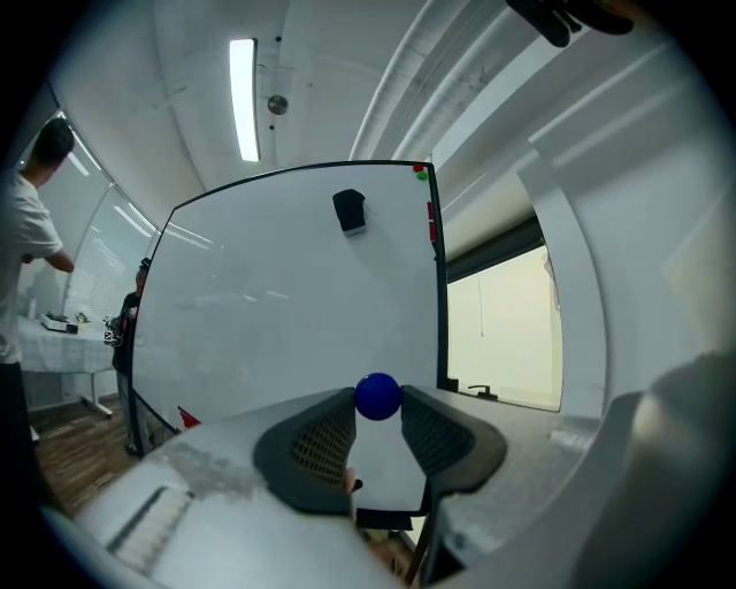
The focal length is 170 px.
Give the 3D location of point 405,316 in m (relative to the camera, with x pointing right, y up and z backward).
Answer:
(0.063, -0.038, -0.322)

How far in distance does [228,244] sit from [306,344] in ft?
1.242

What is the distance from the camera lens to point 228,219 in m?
0.427

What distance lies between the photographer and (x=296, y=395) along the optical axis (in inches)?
11.59

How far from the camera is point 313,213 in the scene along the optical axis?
39.8cm

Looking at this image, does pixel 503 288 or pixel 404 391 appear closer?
pixel 404 391

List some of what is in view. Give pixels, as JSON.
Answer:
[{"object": "long ceiling light", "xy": [243, 98]}]

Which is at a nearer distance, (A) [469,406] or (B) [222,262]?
(A) [469,406]

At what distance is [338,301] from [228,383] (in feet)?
1.064

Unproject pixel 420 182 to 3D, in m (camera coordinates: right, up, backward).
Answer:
(0.130, 0.307, -0.406)

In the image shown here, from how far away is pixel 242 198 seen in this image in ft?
1.462

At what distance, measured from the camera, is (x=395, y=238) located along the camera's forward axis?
0.365 metres

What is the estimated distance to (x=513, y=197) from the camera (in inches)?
20.66

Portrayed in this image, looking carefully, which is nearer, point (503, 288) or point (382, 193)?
point (382, 193)

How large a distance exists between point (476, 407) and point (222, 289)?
1.736 feet

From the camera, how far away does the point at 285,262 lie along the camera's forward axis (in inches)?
14.46

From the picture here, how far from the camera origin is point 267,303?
346 millimetres

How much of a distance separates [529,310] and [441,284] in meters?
0.616
